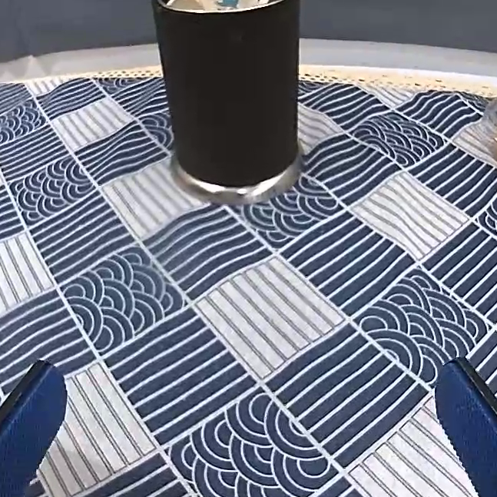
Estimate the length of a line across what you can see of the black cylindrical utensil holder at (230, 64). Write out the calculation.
Actual span ~ 9.7 cm
Edge pixels: (167, 94), (296, 87)
Span in the image = sqrt((296 - 167)**2 + (94 - 87)**2) = 129 px
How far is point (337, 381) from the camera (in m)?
0.278
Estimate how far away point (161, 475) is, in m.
0.243
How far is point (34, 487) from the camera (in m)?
0.235
